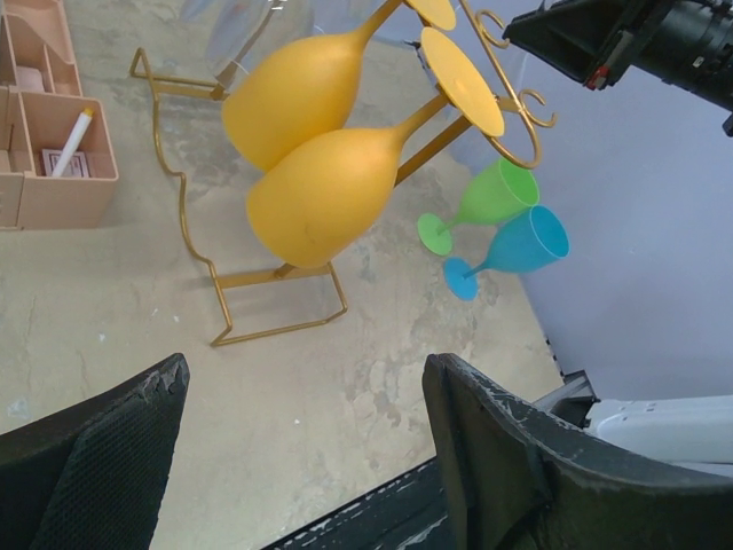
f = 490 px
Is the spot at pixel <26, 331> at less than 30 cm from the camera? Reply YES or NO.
NO
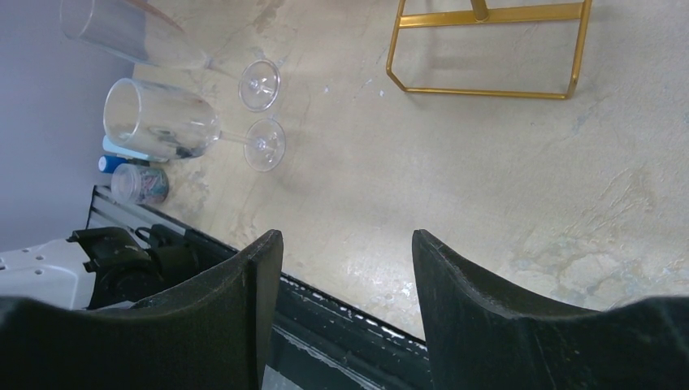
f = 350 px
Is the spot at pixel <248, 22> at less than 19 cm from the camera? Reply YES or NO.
NO
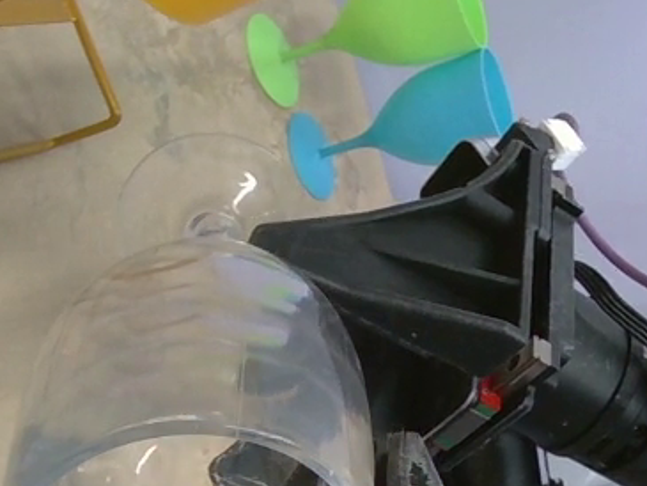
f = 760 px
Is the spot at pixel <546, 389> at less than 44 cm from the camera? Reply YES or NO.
YES
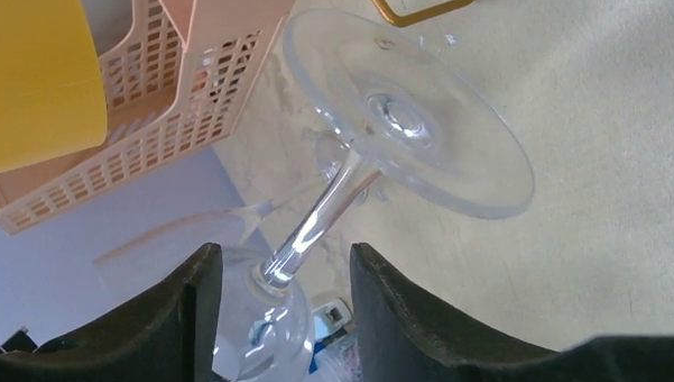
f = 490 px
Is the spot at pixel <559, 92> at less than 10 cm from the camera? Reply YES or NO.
NO
